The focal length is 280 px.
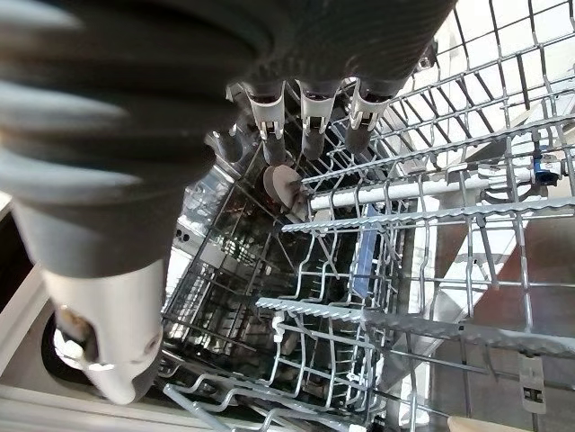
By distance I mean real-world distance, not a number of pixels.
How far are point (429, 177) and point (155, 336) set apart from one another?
1.042 ft

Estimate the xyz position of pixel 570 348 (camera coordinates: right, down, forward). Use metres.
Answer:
(0.148, 0.058, 0.139)

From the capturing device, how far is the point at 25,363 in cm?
17.2

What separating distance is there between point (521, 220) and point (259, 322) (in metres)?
0.273

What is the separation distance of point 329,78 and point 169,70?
5.4 cm

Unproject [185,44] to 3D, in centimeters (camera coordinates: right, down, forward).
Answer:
(-1.4, -3.0, 4.6)

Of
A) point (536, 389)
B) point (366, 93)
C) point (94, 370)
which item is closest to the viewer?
point (94, 370)

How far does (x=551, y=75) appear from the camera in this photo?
1.012 ft

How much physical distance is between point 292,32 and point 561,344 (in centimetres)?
19.1

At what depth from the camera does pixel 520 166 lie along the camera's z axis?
0.858ft

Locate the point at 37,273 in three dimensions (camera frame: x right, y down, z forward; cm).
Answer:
(-13.4, 2.3, 16.2)

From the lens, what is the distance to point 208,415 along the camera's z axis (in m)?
0.167

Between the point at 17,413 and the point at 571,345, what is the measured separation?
1.003 feet

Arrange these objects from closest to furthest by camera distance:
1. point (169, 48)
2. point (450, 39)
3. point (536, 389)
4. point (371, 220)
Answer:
1. point (169, 48)
2. point (536, 389)
3. point (371, 220)
4. point (450, 39)

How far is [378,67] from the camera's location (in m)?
0.083

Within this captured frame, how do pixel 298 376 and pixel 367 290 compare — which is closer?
pixel 298 376

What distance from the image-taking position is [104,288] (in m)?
0.059

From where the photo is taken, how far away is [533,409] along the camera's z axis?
0.571ft

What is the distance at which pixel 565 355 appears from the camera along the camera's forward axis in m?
0.141

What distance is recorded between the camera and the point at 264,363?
32.6 centimetres

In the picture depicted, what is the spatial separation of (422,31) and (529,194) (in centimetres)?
28.4

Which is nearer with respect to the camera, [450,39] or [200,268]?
[200,268]

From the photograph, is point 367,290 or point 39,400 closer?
point 39,400
